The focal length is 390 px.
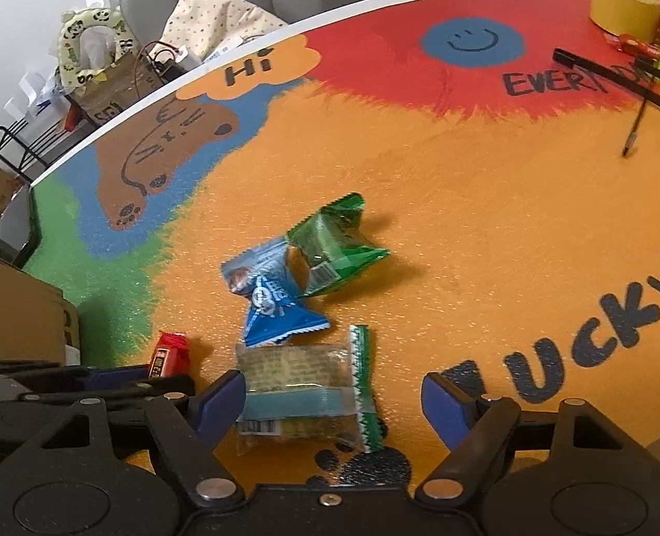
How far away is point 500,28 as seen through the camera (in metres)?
0.289

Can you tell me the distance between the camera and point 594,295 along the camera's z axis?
0.176 metres

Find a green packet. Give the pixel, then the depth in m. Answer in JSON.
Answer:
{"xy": [335, 248], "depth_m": 0.193}

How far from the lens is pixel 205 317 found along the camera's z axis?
23.9 cm

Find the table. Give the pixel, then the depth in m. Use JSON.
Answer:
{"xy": [500, 233], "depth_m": 0.208}

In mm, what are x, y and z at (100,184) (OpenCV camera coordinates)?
(-242, -91, 351)

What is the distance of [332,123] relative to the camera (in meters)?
0.282

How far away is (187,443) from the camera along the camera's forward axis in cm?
6.9

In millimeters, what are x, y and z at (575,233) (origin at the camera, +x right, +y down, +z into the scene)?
(144, -22, 194)

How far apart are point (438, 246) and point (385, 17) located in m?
0.278

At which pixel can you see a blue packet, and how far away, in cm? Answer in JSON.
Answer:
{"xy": [270, 300], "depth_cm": 19.3}

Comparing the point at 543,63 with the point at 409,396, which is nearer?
the point at 409,396

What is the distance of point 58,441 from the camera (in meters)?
0.065

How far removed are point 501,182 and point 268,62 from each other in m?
0.265

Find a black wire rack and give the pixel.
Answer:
(640, 83)

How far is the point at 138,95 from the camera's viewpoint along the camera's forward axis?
1.449 metres

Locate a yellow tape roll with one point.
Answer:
[622, 2]

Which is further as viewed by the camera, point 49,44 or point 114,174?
point 49,44

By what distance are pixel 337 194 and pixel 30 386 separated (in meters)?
0.219

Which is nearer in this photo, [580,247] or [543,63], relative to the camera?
[580,247]

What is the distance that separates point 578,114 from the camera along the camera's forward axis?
227 millimetres

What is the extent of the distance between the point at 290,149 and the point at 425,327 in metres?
0.168
